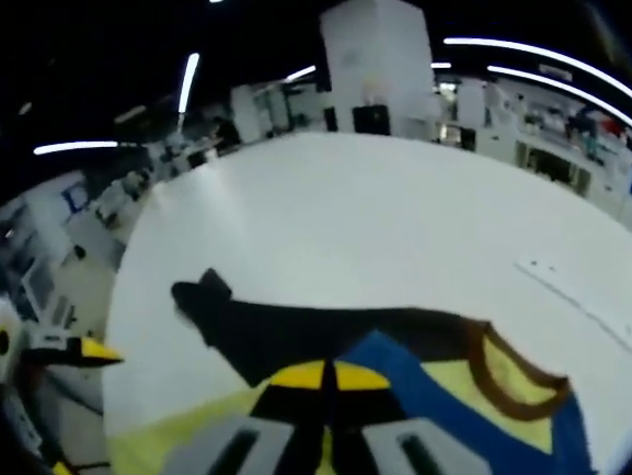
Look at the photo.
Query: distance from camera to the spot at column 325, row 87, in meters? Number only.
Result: 2.679
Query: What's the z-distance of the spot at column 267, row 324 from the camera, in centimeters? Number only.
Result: 23.1
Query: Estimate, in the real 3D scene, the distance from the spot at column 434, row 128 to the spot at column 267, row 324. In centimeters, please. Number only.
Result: 293.9
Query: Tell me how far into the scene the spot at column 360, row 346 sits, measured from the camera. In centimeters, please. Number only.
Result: 18.3
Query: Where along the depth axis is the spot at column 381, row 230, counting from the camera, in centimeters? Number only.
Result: 35.5
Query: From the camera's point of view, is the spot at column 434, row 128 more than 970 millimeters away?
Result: yes
